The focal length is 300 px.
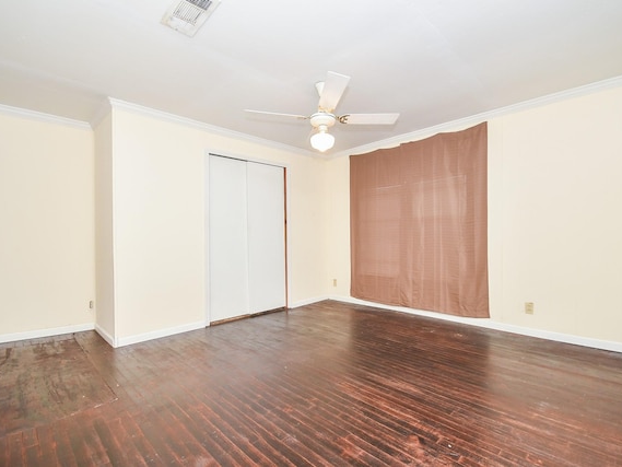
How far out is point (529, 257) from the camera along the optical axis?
334cm

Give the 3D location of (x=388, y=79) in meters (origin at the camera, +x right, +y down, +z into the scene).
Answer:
(0.72, -1.43, 2.76)

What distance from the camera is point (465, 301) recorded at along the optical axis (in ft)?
12.5

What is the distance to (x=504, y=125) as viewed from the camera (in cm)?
350

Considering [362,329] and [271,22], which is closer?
[271,22]

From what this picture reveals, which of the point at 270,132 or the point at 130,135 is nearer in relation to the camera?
the point at 130,135

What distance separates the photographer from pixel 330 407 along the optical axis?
207 centimetres

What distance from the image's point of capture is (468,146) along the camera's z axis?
3.74 m

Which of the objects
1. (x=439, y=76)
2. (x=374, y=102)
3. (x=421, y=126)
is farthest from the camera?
(x=421, y=126)

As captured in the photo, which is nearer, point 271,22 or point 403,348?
point 271,22

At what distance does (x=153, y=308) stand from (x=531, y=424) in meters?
3.64

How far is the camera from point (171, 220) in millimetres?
3691

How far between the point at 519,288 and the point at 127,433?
3914 mm

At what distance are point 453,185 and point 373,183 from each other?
125cm

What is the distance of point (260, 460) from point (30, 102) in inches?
161

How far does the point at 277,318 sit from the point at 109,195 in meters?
2.59

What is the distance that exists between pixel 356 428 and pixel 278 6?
2667mm

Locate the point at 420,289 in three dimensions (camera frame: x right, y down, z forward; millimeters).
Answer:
(1558, 791, 4215)

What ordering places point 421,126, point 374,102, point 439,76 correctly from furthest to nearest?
point 421,126
point 374,102
point 439,76

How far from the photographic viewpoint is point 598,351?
2850mm

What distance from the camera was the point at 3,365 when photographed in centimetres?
284

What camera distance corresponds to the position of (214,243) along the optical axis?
4.15m

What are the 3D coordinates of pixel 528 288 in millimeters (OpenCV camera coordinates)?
(2491, 625, 3357)
